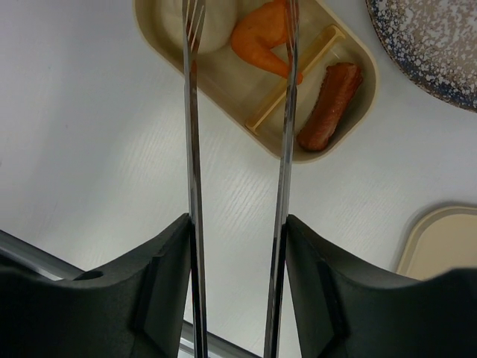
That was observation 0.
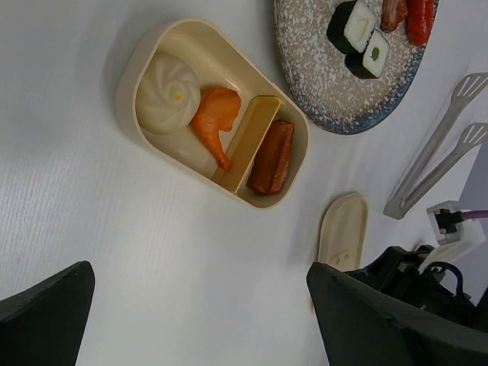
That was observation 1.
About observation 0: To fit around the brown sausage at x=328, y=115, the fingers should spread 2.5cm.
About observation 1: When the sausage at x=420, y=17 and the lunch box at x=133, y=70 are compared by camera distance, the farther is the sausage.
